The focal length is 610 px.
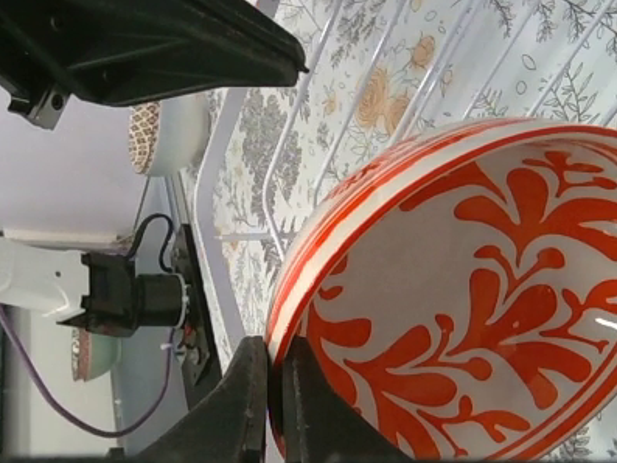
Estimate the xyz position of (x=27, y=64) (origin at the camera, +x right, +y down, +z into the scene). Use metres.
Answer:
(-0.101, -0.060, 0.218)

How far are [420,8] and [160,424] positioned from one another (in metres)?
0.651

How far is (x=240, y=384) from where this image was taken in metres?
0.104

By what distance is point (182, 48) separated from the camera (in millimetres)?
204

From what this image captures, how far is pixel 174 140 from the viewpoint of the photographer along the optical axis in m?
0.667

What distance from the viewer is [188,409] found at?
70.7 centimetres

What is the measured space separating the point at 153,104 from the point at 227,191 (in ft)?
0.425

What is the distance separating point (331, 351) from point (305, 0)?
1.313ft

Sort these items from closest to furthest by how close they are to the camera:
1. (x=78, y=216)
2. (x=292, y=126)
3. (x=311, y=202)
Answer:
(x=311, y=202)
(x=292, y=126)
(x=78, y=216)

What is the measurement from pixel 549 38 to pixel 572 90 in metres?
0.030

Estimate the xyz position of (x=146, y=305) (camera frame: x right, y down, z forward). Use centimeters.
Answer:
(-18.3, 8.4, 68.0)

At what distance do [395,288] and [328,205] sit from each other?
0.044 m

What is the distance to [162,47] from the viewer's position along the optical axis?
203 millimetres

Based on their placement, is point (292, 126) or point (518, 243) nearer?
point (518, 243)

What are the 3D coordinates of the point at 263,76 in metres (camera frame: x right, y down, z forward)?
(-0.015, -0.051, 0.207)

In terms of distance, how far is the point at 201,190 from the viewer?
0.712m

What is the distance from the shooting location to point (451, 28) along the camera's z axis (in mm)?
333

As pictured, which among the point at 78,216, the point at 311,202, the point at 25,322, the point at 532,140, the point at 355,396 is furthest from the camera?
the point at 25,322

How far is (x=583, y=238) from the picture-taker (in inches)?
6.64

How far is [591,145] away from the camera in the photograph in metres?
0.141

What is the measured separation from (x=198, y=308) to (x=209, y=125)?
0.688 ft

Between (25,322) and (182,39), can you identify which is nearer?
(182,39)

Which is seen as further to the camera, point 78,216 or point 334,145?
point 78,216
